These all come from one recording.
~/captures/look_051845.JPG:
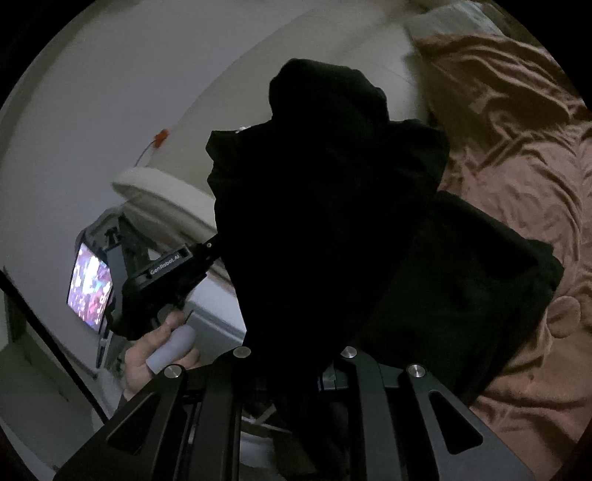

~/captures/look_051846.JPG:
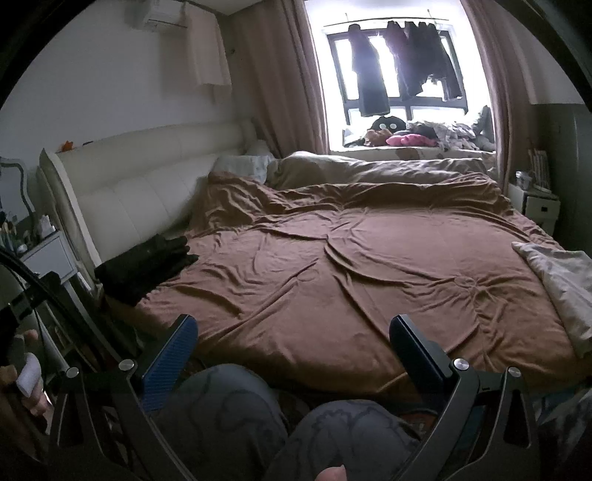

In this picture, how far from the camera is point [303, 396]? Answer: around 329 mm
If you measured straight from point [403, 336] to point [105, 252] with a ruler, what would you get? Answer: around 1125 mm
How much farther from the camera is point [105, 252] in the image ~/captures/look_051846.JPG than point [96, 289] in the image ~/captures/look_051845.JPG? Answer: 185 mm
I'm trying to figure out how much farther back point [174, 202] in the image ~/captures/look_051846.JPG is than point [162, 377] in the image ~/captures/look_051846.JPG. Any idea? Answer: around 1078 mm
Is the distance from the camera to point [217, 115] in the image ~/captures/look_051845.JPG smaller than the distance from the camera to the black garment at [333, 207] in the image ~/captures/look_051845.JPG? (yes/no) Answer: no
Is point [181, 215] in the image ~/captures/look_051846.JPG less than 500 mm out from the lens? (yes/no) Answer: no
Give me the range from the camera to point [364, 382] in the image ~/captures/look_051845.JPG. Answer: around 65 mm
